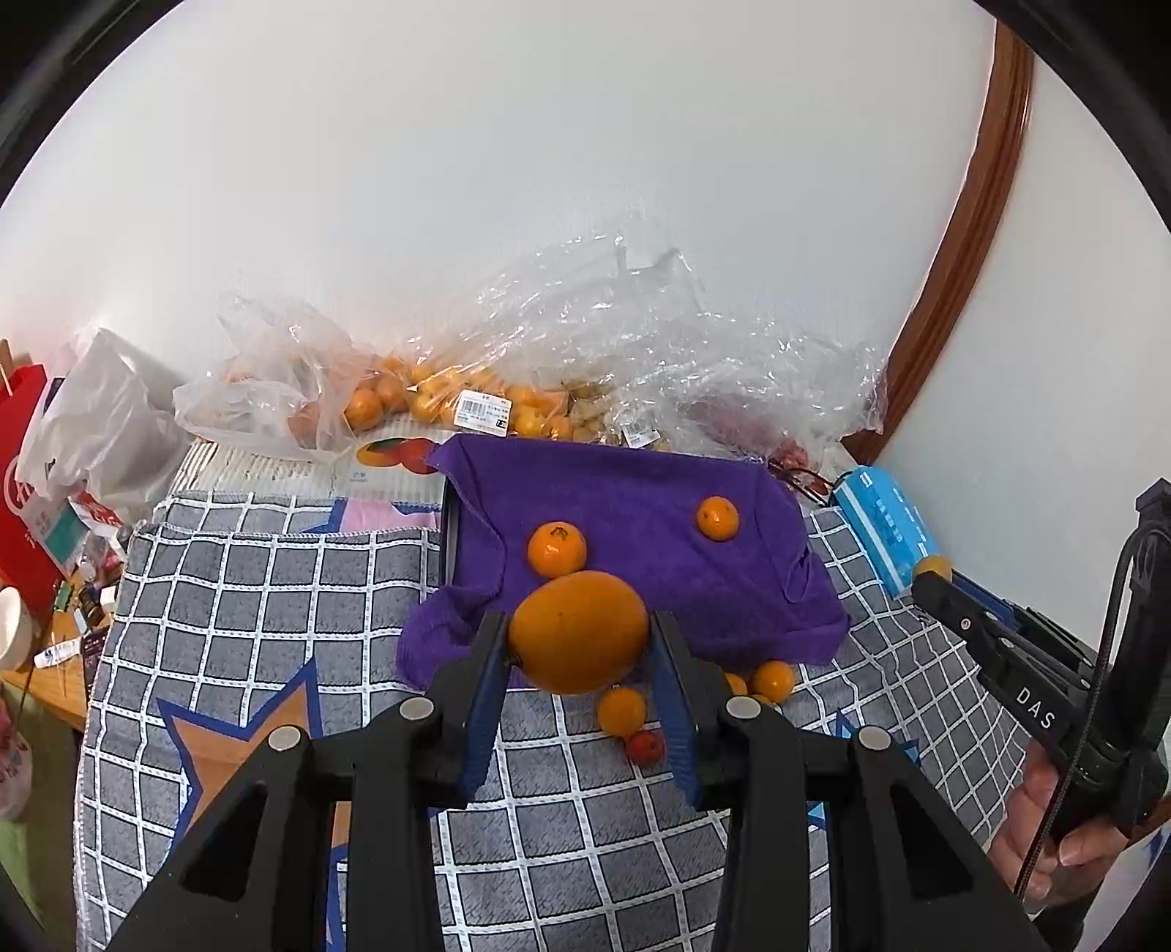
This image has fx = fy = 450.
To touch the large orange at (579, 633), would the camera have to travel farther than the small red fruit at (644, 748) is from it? no
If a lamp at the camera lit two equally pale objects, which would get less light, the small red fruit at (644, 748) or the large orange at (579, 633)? the small red fruit
